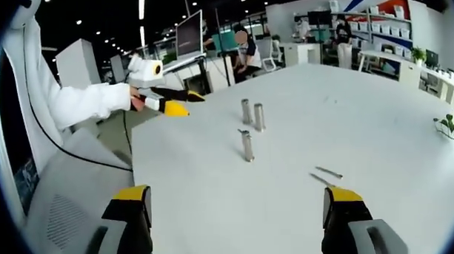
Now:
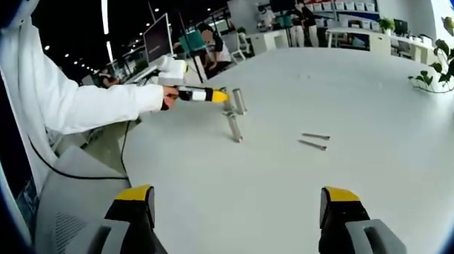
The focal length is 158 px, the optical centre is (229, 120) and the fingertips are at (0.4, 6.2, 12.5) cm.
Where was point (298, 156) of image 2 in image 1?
[307, 189]
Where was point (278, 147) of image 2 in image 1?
[287, 176]
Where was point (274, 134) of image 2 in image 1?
[287, 160]
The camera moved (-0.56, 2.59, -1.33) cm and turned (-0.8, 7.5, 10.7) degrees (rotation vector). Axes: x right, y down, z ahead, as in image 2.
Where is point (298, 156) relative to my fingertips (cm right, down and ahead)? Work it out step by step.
Same point in image 1: (307, 189)
Lens distortion: too large to triangulate
Depth ≈ 23.2 cm
Right of the camera ≈ 11.1 cm
Down from the camera ≈ 5.8 cm
From the fingertips = (right, down, depth) - fingertips = (11.1, 5.8, 23.2) - (0.4, 6.2, 12.5) = (10.7, -0.4, 10.7) cm
Between the fingers? no
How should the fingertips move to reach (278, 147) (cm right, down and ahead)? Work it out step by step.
Same point in image 1: (287, 176)
Lens distortion: too large to triangulate
Depth ≈ 26.3 cm
Right of the camera ≈ 8.5 cm
Down from the camera ≈ 4.7 cm
From the fingertips = (right, down, depth) - fingertips = (8.5, 4.7, 26.3) - (0.4, 6.2, 12.5) = (8.1, -1.5, 13.8) cm
Between the fingers? no
